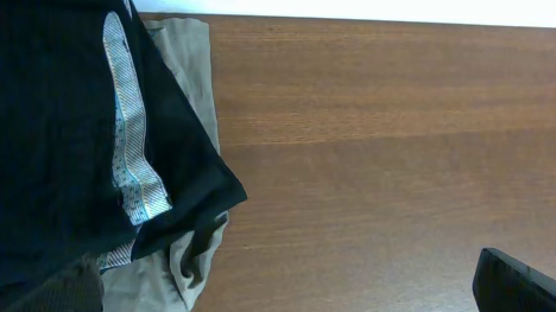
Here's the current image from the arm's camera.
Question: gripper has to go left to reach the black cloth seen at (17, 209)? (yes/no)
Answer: yes

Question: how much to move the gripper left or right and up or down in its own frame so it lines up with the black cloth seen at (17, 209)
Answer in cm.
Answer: 19.9 cm to the left, 9.9 cm down

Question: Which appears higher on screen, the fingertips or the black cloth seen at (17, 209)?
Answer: the black cloth seen at (17, 209)

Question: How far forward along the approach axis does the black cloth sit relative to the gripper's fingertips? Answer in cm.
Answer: 15.4 cm

